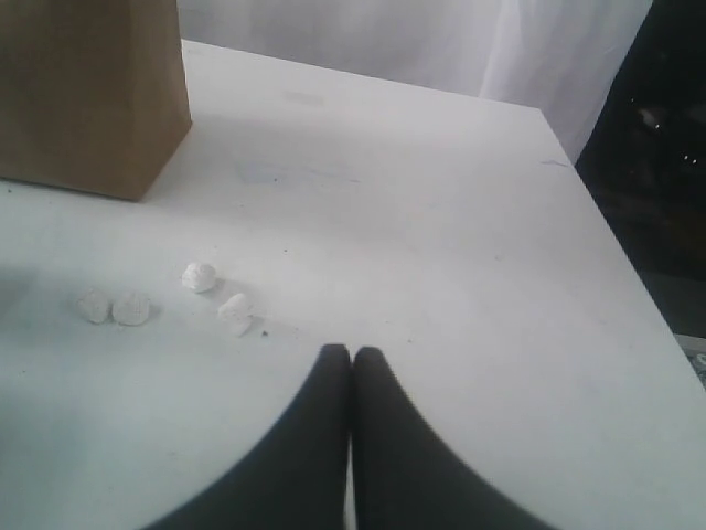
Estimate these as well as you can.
Q: Between the surface at (373,38) and the surface at (94,351), what's closest to the camera?
(A) the surface at (94,351)
(B) the surface at (373,38)
A: A
Q: Quick one: depth of the surface at (337,419)?
(A) 344mm
(B) 171mm
(C) 85mm
(D) 42mm
A: C
Q: What is the distance between the surface at (373,38) and the surface at (94,351), measured point to point?
(A) 290mm
(B) 575mm
A: B
Q: How far off is the surface at (385,247) from whoever took this picture?
(A) 805mm
(B) 411mm
(C) 3083mm
(D) 1575mm
A: B
Q: How far would I have to move to get from the surface at (385,247) to the surface at (434,331) in a straight line?
(A) 126mm
(B) 183mm
(C) 87mm
(D) 60mm
A: C
Q: How far into the scene is the surface at (645,330), counting from the camera?
(A) 381mm
(B) 629mm
(C) 231mm
(D) 1037mm
A: A
Q: Guess how far the surface at (464,321) is from the lens.
(A) 98mm
(B) 359mm
(C) 233mm
(D) 151mm
A: B
Q: Tell me the distance from the camera to the surface at (434,331).
(A) 347mm
(B) 684mm
(C) 176mm
A: A
